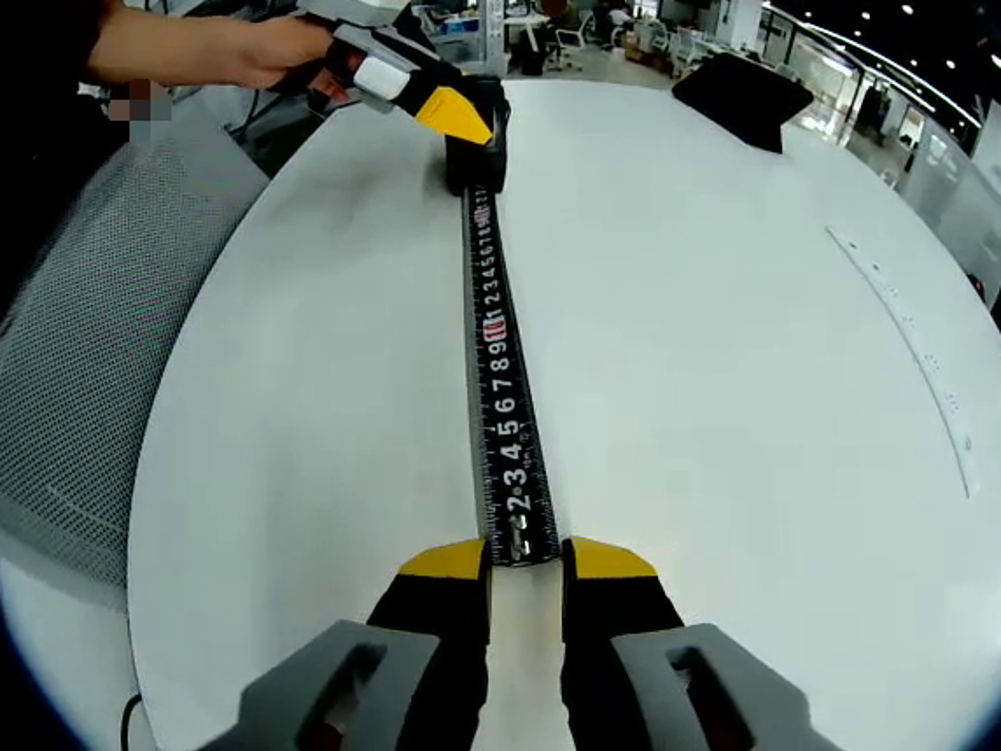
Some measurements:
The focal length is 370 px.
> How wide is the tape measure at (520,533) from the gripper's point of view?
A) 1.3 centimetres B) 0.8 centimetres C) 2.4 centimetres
C) 2.4 centimetres
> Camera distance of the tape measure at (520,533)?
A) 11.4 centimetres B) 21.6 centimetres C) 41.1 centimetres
A) 11.4 centimetres
